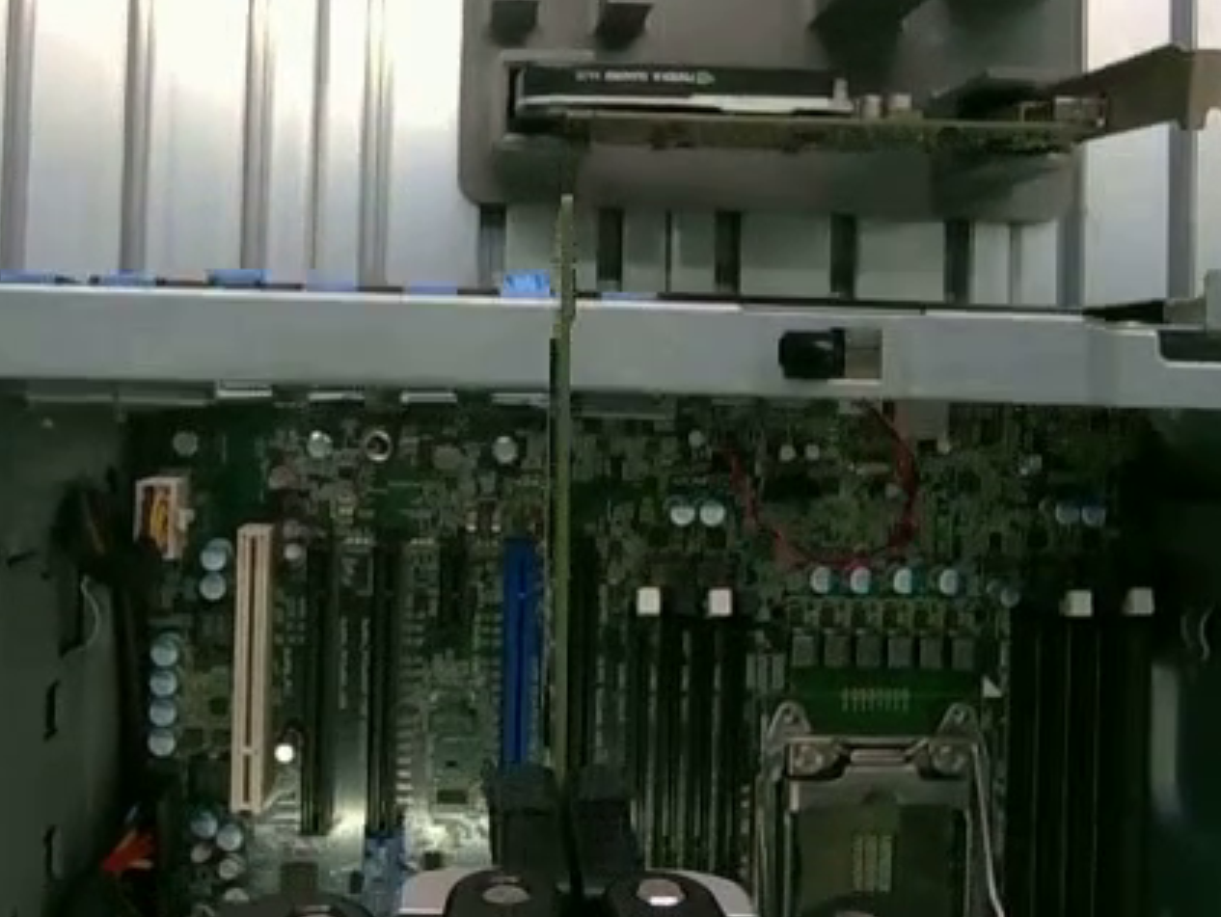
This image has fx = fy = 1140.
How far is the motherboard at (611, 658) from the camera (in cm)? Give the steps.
Real span ≈ 27.2 cm
Opposite edges: (148, 657), (1008, 660)
Span in pixels = √((1008 − 148)² + (660 − 657)²) = 860 px
Depth = focal length × real span / span in pixels = 1140 × 27.2 / 860 = 36.1 cm
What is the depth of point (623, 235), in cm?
38.4
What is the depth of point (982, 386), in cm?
21.6
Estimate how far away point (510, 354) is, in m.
0.211
